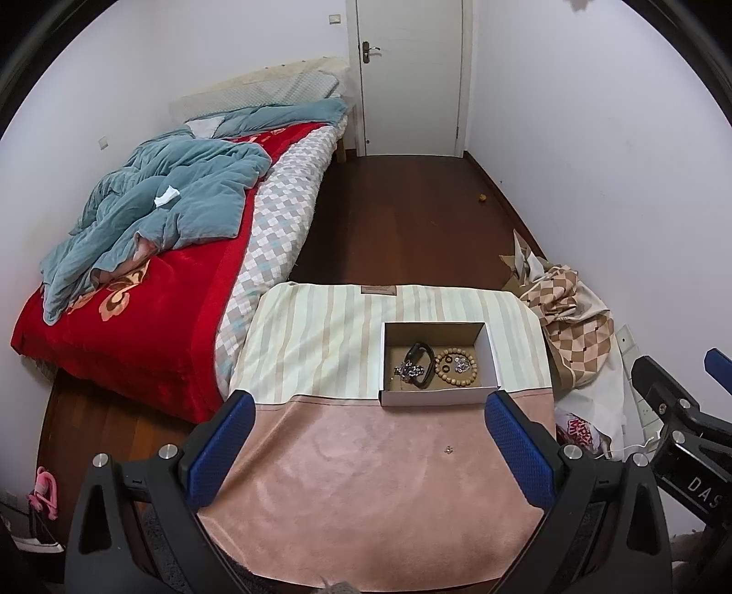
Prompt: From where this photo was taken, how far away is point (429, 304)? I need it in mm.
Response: 556 mm from the camera.

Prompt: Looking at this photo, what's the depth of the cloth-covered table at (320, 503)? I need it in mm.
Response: It's roughly 337 mm from the lens.

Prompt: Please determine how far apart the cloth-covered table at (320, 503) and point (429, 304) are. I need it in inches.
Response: Looks like 16.3 in.

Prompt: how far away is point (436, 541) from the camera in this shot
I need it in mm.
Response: I'd estimate 292 mm.

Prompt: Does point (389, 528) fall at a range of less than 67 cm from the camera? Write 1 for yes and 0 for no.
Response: 1

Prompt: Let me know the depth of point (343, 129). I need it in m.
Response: Approximately 1.537 m.

